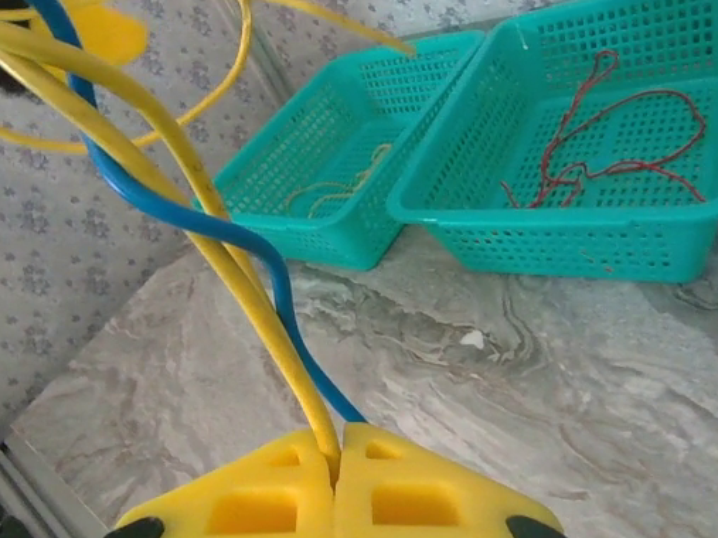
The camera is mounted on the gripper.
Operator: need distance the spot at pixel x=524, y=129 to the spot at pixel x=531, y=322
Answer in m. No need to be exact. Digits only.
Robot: 0.28
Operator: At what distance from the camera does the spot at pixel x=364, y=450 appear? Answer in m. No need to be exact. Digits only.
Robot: 0.08
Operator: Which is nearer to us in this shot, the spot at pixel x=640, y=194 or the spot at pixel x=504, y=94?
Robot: spot at pixel x=640, y=194
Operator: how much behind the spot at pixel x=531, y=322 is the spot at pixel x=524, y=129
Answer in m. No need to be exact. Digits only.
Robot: 0.18
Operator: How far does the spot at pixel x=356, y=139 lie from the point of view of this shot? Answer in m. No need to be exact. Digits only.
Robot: 0.82
